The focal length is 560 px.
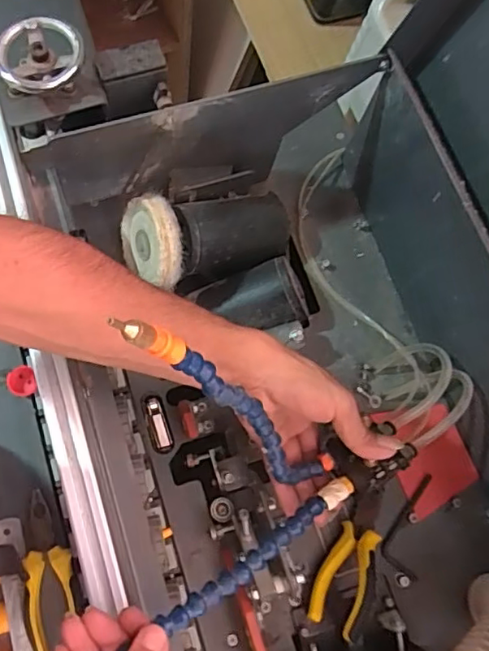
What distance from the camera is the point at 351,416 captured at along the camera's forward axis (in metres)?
0.459

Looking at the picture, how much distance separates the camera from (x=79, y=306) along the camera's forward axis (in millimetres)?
350

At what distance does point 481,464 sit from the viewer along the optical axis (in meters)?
0.628

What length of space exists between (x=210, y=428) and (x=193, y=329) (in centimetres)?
22.2

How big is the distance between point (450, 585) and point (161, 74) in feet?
1.863

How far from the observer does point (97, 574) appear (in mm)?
442

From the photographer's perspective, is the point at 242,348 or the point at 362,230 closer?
the point at 242,348

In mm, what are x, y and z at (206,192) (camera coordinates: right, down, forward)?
(-42, -142, 586)

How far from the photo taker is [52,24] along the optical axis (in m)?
0.438

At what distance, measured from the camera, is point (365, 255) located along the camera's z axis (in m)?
0.682

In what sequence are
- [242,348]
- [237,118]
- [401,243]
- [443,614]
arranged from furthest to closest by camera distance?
1. [401,243]
2. [443,614]
3. [237,118]
4. [242,348]

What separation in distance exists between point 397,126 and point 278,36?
2.010 ft

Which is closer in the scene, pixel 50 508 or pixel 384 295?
pixel 50 508

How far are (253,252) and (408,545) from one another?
13.27 inches

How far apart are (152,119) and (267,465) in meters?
0.312

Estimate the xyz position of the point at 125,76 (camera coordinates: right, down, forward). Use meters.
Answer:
(-0.106, -0.220, 0.474)

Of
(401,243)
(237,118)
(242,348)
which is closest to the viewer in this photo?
(242,348)

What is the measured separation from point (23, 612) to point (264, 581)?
9.05 inches

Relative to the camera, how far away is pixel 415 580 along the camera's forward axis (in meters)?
0.597

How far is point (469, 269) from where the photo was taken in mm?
556

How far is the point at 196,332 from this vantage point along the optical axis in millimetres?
408

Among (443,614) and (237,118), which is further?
(443,614)

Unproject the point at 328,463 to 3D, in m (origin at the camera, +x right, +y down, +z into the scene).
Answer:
(0.070, 0.119, 0.513)
